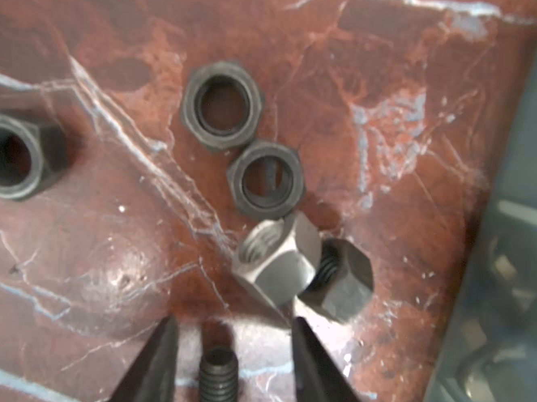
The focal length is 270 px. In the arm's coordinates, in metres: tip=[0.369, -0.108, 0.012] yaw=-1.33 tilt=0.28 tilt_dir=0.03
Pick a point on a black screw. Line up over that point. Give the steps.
Black screw: pixel (219, 371)
Going straight down, the gripper lands at: (234, 326)
Offset right in the image ≈ -0.006 m
Offset up in the image ≈ -0.009 m
Image right, in the arm's axes = (cos(yaw), sin(yaw)) = (cos(-1.33), sin(-1.33)) = (0.238, -0.971)
Image up, in the arm's axes = (-sin(yaw), cos(yaw)) = (0.971, 0.238)
Move = offset right × image right + offset up × image up = -0.006 × (0.238, -0.971) + (-0.009) × (0.971, 0.238) = (-0.010, 0.004) m
Goal = tip + move = (0.369, -0.108) + (-0.010, 0.004) = (0.359, -0.104) m
Length of the move = √((-0.010)² + 0.004²) = 0.011 m
Lined up already (within 0.02 m)? 0.011 < 0.02, so yes
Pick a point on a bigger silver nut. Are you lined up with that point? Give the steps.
Bigger silver nut: pixel (278, 254)
Going straight down, the gripper lands at: (234, 326)
Offset right in the image ≈ 0.009 m
Offset up in the image ≈ 0.037 m
Image right, in the arm's axes = (cos(yaw), sin(yaw)) = (cos(-1.33), sin(-1.33)) = (0.238, -0.971)
Image up, in the arm's axes = (-sin(yaw), cos(yaw)) = (0.971, 0.238)
Move = offset right × image right + offset up × image up = 0.009 × (0.238, -0.971) + 0.037 × (0.971, 0.238) = (0.038, 0.000) m
Goal = tip + move = (0.369, -0.108) + (0.038, 0.000) = (0.407, -0.108) m
Length of the move = √(0.038² + 0.000²) = 0.038 m
Lined up (within 0.02 m)? 0.038 ≥ 0.02, so no
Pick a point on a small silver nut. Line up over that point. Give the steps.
Small silver nut: pixel (337, 295)
Going straight down, the gripper lands at: (234, 326)
Offset right in the image ≈ 0.028 m
Offset up in the image ≈ 0.024 m
Image right, in the arm's axes = (cos(yaw), sin(yaw)) = (cos(-1.33), sin(-1.33)) = (0.238, -0.971)
Image up, in the arm's axes = (-sin(yaw), cos(yaw)) = (0.971, 0.238)
Move = offset right × image right + offset up × image up = 0.028 × (0.238, -0.971) + 0.024 × (0.971, 0.238) = (0.030, -0.021) m
Goal = tip + move = (0.369, -0.108) + (0.030, -0.021) = (0.399, -0.129) m
Length of the move = √(0.030² + (-0.021)²) = 0.037 m
Lined up already (within 0.02 m)? 0.037 ≥ 0.02, so no
